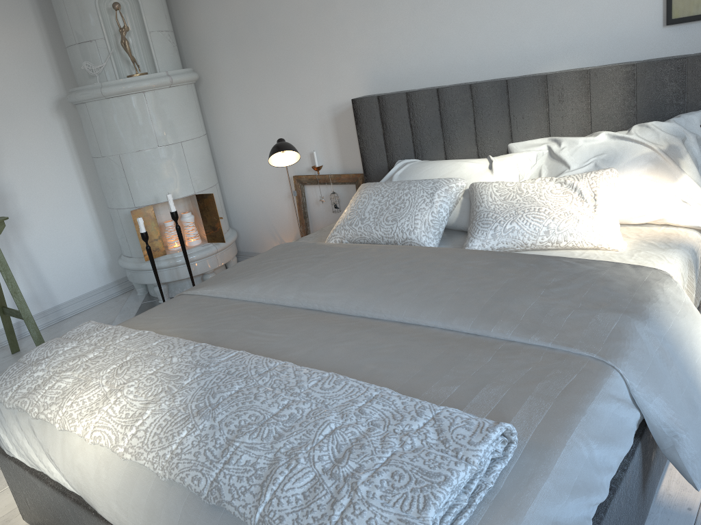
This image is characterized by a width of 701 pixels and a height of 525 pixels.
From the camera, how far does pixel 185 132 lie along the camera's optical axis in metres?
3.59

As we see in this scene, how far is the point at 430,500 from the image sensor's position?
3.05ft

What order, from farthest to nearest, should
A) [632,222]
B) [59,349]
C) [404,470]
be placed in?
[632,222], [59,349], [404,470]

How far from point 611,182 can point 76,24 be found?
290 centimetres

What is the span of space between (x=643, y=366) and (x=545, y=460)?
0.44 meters

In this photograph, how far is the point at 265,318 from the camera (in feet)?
6.01

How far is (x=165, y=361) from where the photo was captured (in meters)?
1.53

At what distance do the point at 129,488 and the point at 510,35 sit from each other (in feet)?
7.60

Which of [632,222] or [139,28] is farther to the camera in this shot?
[139,28]

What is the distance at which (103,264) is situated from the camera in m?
4.09

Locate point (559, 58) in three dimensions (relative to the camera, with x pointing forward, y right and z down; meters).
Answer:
(2.54, 0.87, -0.90)

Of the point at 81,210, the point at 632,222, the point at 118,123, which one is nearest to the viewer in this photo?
the point at 632,222

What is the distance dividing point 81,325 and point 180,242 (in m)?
1.57

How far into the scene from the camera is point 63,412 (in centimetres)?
147

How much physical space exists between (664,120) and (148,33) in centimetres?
269

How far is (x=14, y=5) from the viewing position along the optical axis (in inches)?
139

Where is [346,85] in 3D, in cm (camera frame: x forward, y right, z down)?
(325, -2, -101)

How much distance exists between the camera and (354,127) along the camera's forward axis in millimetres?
3319

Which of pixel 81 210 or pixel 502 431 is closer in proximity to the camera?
pixel 502 431

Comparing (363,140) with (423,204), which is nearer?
(423,204)

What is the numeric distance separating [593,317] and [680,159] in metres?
0.95

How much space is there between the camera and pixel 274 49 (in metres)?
3.46

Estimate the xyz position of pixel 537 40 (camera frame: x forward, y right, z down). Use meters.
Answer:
(2.57, 0.79, -0.99)
